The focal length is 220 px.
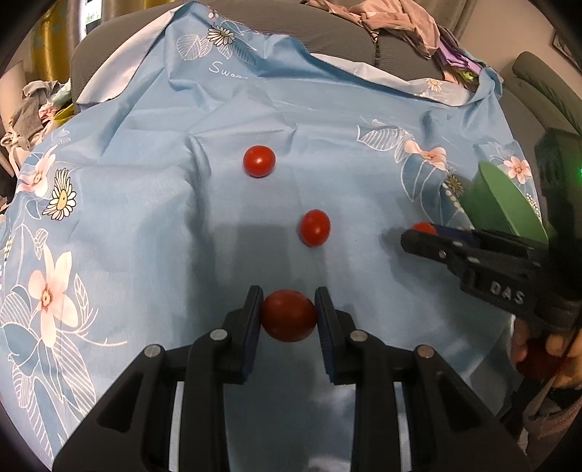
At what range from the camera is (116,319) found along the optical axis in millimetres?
114

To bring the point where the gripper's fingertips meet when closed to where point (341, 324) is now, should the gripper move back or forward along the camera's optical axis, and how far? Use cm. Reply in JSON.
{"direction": "back", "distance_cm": 4.4}

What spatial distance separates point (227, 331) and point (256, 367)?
0.213ft

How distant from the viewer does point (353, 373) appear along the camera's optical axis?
0.064 meters

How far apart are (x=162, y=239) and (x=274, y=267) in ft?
0.276

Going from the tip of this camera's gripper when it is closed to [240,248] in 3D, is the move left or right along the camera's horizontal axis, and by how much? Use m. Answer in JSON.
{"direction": "left", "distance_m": 0.039}

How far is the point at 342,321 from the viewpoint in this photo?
0.089m

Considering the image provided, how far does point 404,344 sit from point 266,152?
0.207 metres

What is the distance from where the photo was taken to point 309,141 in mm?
229

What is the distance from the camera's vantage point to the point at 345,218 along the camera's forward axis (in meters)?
0.204

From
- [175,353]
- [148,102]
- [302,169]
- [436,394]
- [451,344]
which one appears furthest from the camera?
[148,102]

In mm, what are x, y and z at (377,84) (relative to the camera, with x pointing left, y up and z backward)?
(-217, 388, -435)

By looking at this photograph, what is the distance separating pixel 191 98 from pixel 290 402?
38.4 cm

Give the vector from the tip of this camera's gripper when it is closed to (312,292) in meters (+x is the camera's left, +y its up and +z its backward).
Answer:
(-0.015, -0.005, -0.029)

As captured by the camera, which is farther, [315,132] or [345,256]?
[315,132]

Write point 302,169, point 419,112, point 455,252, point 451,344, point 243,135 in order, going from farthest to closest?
point 419,112
point 302,169
point 243,135
point 451,344
point 455,252

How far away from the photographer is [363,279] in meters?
0.173

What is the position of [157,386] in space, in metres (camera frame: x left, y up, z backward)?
(0.042, -0.046, -0.048)

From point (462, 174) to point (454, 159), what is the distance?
0.049 m

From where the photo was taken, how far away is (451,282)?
0.600ft

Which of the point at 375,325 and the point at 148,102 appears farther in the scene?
the point at 148,102

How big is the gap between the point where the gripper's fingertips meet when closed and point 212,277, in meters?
0.058

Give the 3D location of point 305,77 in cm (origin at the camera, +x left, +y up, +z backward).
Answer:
(-3.1, 35.7, -40.5)

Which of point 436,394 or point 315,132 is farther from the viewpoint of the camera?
point 315,132

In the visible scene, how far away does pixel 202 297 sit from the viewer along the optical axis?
0.118 meters

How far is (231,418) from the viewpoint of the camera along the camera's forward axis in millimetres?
99

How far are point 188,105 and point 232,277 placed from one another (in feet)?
0.886
